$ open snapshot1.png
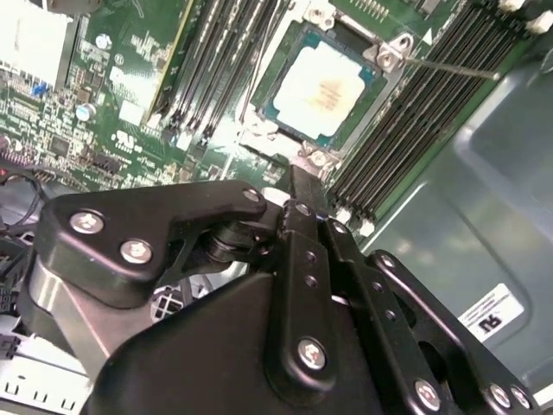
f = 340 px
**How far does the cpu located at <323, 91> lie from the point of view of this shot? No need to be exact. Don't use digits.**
twenty centimetres

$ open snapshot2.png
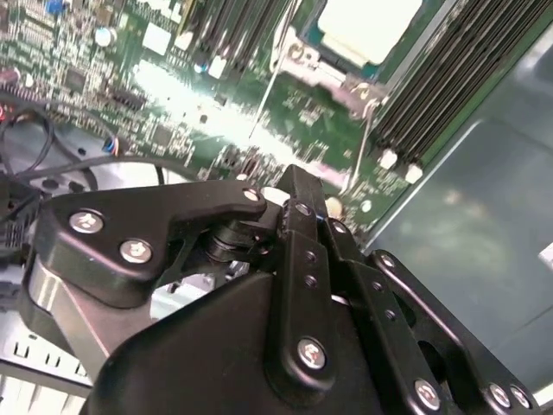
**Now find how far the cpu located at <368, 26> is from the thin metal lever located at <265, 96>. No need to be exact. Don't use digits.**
seven centimetres

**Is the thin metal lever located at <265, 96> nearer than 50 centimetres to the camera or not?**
yes

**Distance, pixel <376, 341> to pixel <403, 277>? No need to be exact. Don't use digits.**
four centimetres

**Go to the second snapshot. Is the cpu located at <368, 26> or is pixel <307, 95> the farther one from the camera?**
pixel <307, 95>

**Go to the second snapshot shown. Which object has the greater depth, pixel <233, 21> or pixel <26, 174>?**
pixel <26, 174>

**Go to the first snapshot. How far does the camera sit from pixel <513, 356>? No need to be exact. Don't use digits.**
thirteen centimetres

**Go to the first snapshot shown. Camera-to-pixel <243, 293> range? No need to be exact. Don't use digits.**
eight centimetres

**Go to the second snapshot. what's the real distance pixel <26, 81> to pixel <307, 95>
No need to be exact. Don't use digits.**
seventeen centimetres

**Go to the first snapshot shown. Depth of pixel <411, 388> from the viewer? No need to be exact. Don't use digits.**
seven centimetres

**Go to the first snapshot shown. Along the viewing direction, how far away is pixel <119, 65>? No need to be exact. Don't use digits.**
twenty centimetres

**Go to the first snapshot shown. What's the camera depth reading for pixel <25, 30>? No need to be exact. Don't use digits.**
eighteen centimetres

